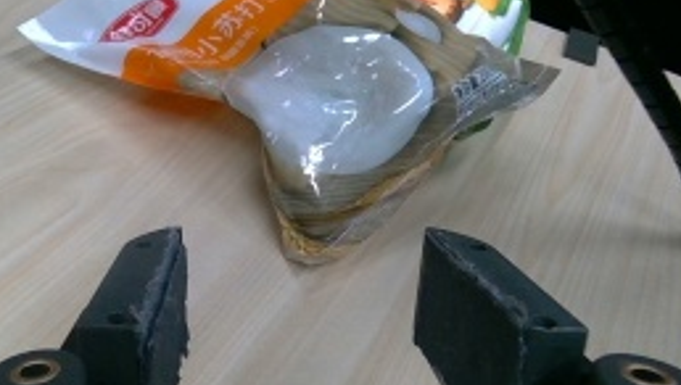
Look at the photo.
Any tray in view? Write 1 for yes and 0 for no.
0
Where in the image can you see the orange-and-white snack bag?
(315, 67)
